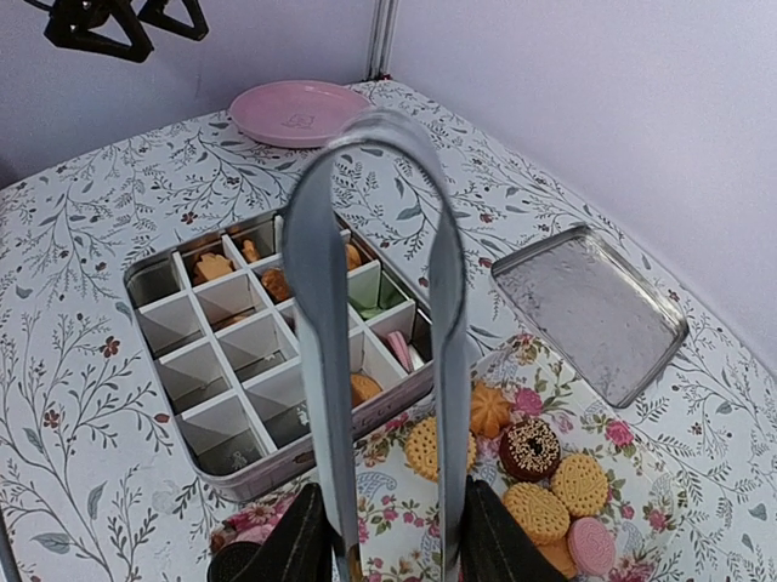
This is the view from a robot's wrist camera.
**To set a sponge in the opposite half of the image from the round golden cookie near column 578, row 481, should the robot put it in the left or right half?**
Left

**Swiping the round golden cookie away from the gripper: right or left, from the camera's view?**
Right

